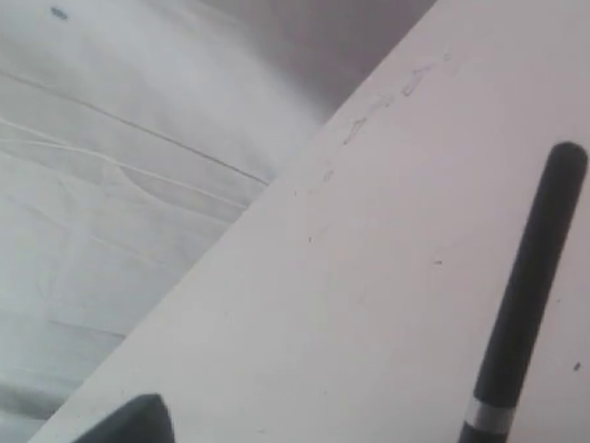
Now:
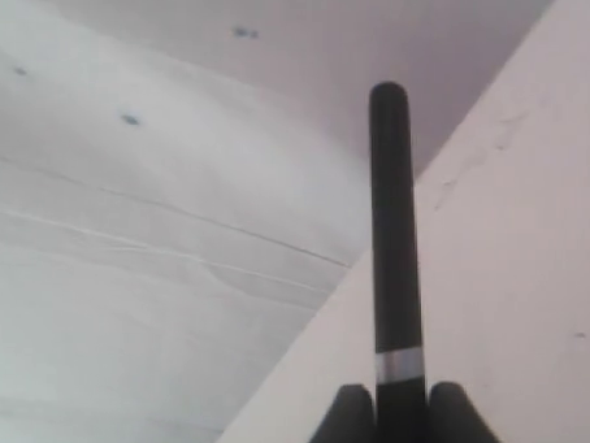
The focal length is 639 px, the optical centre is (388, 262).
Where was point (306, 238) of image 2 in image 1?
[226, 156]
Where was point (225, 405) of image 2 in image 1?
[132, 313]
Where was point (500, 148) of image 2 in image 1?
[407, 94]
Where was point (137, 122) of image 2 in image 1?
[65, 16]
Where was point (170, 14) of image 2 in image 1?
out of view
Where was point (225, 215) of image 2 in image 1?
[147, 122]
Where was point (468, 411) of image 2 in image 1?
on the gripper
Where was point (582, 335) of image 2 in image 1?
[445, 259]
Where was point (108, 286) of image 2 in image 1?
[19, 180]
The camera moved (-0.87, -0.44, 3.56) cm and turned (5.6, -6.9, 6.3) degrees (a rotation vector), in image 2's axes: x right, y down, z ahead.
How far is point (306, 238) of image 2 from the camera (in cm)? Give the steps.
Match in image 1: (226, 156)
Lens distortion: small
Corrected for the turn = (226, 156) rotated by (-5.6, 6.9, -6.3) degrees = (300, 235)
Disparity in x = 300 - 306 = -6 px, too small to triangulate
Estimated depth ≈ 50.4 cm
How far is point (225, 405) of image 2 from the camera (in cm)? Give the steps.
Match in image 1: (132, 313)
Lens distortion: small
Corrected for the turn = (132, 313) rotated by (-5.6, 6.9, -6.3) degrees = (225, 396)
Disparity in y = 396 - 405 = -9 px, too small to triangulate
Estimated depth ≈ 77.7 cm
